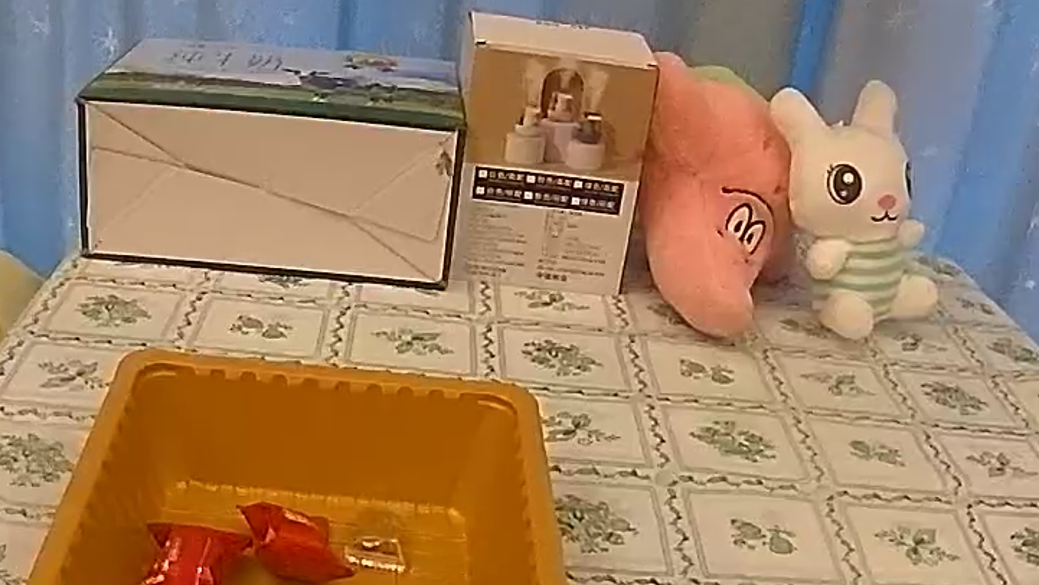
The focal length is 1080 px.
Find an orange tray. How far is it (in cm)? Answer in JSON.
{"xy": [192, 440], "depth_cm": 55.8}
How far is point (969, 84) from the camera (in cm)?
87.1
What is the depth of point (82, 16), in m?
1.118
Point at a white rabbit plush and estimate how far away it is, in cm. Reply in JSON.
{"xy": [849, 173], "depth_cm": 73.2}
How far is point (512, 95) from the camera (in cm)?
73.2
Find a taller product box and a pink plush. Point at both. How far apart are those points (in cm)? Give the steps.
Taller product box: at (561, 103), depth ≈ 73.2 cm
Pink plush: at (712, 193), depth ≈ 77.4 cm
Offset in the image plane ≈ 13.3 cm
Depth offset = 77.4 - 73.2 = 4.2 cm
Total distance = √(offset in the image plane² + depth offset²) = √(13.3² + 4.2²) = 13.9 cm
